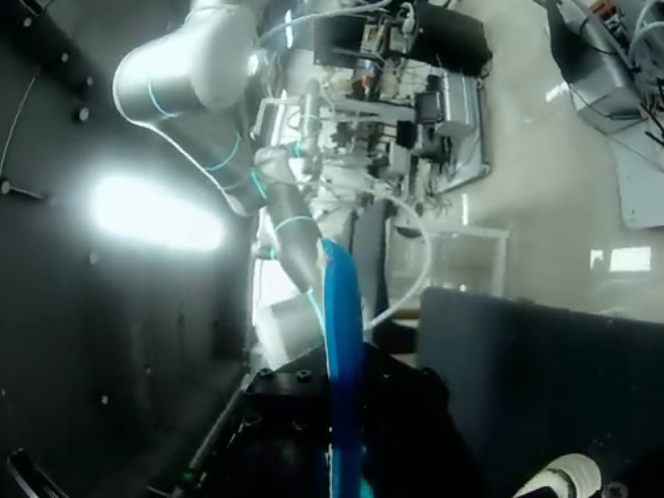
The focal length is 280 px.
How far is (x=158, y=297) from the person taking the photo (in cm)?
311.8

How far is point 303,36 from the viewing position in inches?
198.90

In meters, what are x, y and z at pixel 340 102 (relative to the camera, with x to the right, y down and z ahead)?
(0.050, -1.021, 1.749)

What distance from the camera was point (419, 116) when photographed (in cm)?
158.2

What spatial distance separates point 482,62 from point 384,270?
5.308 ft

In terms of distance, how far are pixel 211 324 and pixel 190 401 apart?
4.813ft

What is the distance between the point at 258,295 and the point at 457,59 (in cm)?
525.3

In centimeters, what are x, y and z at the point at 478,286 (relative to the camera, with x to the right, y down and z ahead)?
(91.1, 23.7, 155.4)

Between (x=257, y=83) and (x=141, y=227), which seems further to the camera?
(x=257, y=83)

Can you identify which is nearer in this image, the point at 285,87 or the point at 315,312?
the point at 315,312

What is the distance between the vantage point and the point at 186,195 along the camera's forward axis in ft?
11.273

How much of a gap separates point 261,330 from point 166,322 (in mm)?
3762

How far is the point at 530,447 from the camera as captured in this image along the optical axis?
19.7cm

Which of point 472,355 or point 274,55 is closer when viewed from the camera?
point 472,355

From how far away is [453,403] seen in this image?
0.408 m

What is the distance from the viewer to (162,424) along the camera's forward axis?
2773 mm

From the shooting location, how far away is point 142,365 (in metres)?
2.584
